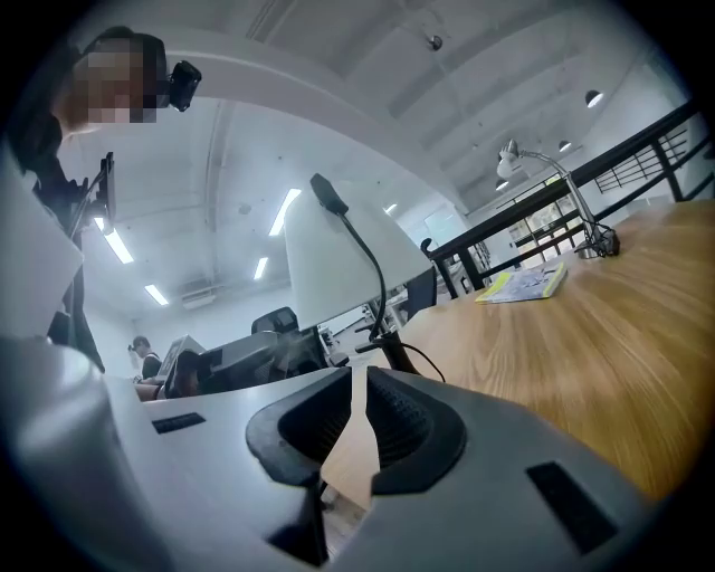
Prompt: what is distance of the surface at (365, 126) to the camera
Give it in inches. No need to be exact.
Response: ~45 inches.

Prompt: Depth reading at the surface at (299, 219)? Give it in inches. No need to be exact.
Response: ~8 inches.

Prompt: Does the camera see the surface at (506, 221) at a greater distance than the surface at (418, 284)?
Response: No.

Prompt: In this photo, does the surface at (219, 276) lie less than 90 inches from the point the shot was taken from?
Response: No.

